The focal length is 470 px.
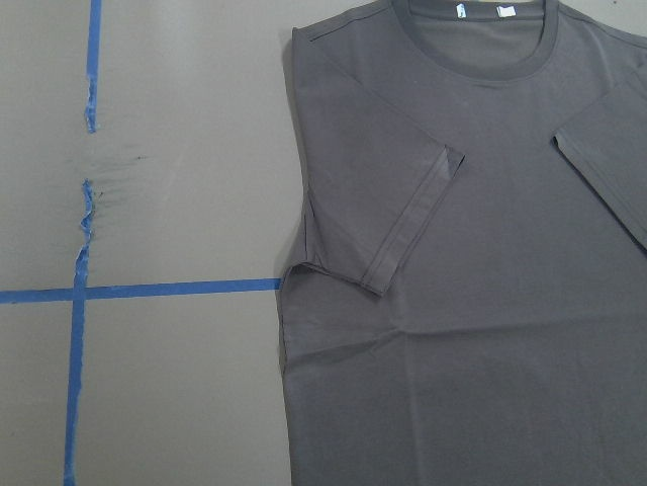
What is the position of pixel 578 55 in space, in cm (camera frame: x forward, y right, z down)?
(53.0, 28.8, -21.5)

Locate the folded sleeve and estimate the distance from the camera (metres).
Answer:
(404, 217), 0.443 metres

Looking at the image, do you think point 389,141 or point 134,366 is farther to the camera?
point 389,141

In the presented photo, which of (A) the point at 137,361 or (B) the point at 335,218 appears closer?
(A) the point at 137,361

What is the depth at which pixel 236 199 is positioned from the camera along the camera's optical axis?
1.392 feet

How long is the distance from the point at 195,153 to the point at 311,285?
16.0 cm

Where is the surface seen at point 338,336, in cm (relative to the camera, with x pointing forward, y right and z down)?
(40.6, 1.2, 7.8)

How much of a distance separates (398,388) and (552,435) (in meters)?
0.143

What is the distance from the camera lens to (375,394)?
39.8cm

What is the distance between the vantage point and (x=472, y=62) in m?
0.505

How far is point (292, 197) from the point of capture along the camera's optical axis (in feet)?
1.423

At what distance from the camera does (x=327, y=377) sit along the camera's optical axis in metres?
0.396

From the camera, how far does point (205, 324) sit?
0.393 m

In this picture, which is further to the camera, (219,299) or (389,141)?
(389,141)

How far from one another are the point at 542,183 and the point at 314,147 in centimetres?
23.4

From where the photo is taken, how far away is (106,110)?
1.400 ft

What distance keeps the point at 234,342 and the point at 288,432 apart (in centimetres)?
8.5

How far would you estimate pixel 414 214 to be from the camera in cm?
44.6
